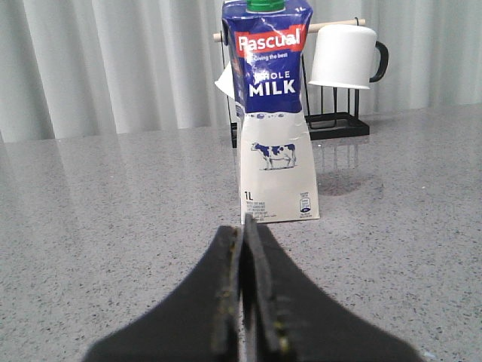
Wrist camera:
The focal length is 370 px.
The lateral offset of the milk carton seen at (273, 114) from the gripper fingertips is 1 in right.
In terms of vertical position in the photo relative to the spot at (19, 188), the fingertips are further down.
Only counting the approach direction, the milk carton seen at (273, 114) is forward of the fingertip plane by 8 in.
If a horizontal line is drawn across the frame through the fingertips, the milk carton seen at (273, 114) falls above it.
